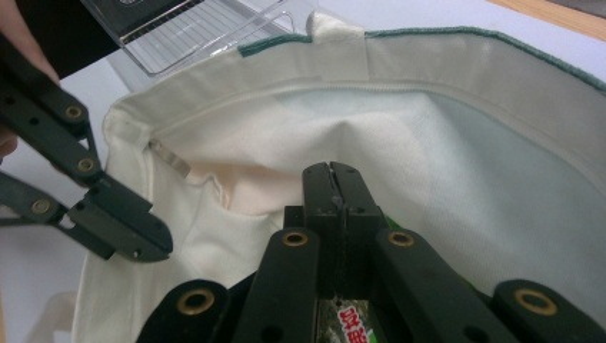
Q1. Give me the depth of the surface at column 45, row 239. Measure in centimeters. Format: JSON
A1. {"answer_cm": 25.4}

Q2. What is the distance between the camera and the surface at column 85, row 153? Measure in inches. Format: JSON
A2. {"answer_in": 5.1}

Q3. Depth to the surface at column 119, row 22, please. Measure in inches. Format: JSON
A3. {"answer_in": 15.9}

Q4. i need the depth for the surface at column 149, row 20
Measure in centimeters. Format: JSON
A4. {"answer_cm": 40.9}

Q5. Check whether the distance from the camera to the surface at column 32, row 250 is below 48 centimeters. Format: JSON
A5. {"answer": true}

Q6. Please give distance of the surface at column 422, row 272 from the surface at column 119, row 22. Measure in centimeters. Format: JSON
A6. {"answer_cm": 48.4}

